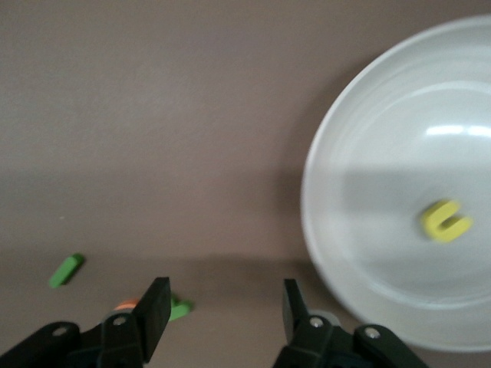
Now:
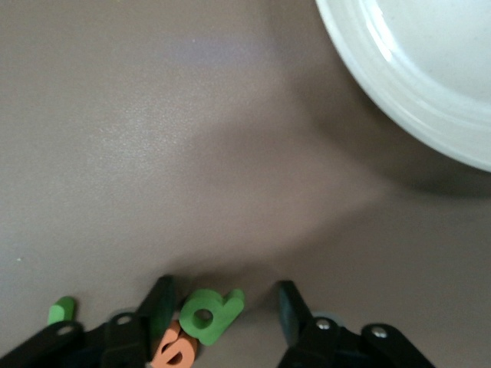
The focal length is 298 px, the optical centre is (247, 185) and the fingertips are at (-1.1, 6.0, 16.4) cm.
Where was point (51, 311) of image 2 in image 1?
[66, 261]
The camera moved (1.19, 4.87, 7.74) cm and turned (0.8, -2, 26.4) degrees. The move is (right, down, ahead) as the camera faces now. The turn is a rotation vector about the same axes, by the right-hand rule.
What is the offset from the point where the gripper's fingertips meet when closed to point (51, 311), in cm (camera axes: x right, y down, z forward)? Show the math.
Same point in image 1: (66, 261)
Lens distortion: small
Corrected for the turn = (66, 261) rotated by (-0.8, 2, -26.4) degrees = (131, 333)
Parallax in x = 131 - 51 = 80 px
Pixels from centre = 131 - 247 = -116 px
Depth = (focal length × move right - pixels from centre × move ahead) / parallax = (298 × 1.19 - (-116) × 7.74) / 80 = (354.62 - (-897.84)) / 80 = 1252.46 / 80 = 15.7 cm
Right of the camera ≈ -10.5 cm
Down from the camera ≈ 6.7 cm
From the fingertips = (right, down, depth) - fingertips = (-10.5, 6.7, 15.7) - (-1.1, 6.0, 16.4) = (-9.4, 0.7, -0.7) cm
Between the fingers? no
